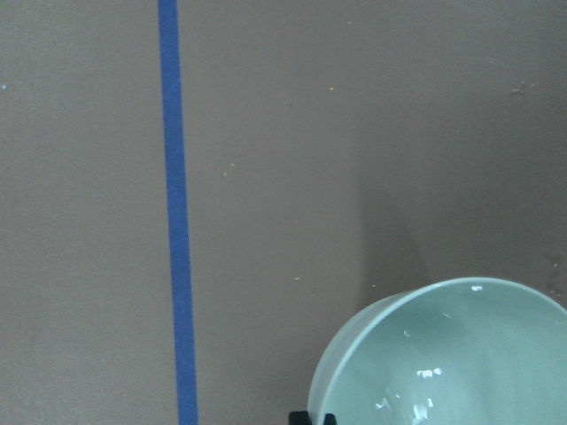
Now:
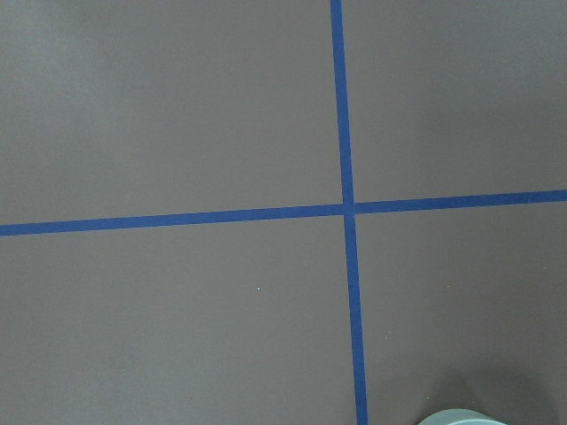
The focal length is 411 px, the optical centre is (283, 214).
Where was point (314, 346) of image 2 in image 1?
[112, 194]
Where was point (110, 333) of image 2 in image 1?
out of view
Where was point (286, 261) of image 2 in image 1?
[67, 48]
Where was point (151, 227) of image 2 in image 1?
out of view
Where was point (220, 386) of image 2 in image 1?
out of view
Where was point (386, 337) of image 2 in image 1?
[235, 180]
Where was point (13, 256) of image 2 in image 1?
out of view
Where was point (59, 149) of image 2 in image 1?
out of view
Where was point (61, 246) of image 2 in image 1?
out of view
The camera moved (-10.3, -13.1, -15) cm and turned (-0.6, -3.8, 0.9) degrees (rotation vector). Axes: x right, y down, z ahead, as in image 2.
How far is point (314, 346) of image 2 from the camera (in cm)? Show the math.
Match in image 1: (112, 194)
Lens distortion: small
With the camera's turn undone = (112, 194) rotated by (0.6, 3.8, -0.9) degrees = (143, 193)
Shift in x = 143 - 314 = -171 px
Pixels from centre = 143 - 283 = -140 px
Depth = (focal length × move right - pixels from centre × move ahead) / shift = (411 × (-10.3) - (-140) × (-15)) / (-171) = (-4233.3 - 2100) / (-171) = -6333.3 / (-171) = 37.0 cm
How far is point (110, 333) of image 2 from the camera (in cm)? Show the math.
Match in image 1: out of view, so can't triangulate
Estimated depth ≈ 37.7 cm
